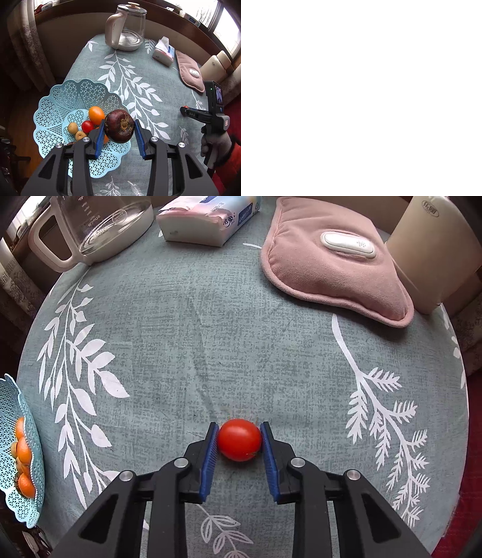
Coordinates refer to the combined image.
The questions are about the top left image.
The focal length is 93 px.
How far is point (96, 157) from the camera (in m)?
0.062
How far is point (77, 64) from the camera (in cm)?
27.4
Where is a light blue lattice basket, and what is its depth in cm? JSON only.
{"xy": [60, 96], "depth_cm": 19.1}
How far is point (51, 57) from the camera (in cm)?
67.5
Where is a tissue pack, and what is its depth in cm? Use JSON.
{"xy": [163, 54], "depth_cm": 32.0}
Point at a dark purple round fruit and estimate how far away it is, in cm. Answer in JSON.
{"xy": [119, 129], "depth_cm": 10.0}
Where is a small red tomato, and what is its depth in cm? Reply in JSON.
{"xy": [87, 126], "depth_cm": 18.6}
